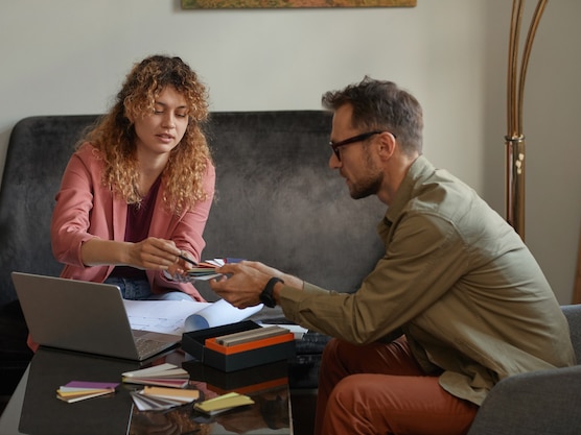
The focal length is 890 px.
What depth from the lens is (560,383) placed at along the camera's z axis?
178cm

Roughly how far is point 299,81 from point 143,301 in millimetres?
1262

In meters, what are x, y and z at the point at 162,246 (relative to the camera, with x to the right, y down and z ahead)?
(-0.33, 0.08, 2.32)

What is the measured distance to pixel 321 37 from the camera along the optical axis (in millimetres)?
3393

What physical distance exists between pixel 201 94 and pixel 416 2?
3.54ft

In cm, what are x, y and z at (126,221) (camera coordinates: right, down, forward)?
(-51, 1, 277)

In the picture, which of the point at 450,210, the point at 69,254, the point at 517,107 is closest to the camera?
the point at 450,210

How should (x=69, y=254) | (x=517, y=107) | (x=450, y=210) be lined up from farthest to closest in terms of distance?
(x=517, y=107) > (x=69, y=254) > (x=450, y=210)

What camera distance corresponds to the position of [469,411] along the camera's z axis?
6.18 feet

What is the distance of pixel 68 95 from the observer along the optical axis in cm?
339

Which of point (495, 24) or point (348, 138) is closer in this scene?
point (348, 138)

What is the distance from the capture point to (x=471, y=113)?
11.3ft

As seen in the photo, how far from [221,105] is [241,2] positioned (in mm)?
394

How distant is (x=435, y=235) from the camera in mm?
1918

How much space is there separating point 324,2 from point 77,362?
186 centimetres

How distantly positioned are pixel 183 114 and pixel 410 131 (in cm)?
83

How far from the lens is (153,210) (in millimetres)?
2775

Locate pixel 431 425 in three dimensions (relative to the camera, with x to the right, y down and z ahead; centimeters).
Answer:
(30, 44, 188)

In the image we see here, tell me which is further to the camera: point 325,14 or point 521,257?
point 325,14

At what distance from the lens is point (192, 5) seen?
3348 mm

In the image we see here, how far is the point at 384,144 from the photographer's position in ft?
7.04

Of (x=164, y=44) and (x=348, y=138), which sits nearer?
(x=348, y=138)

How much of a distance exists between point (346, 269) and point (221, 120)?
0.72 meters
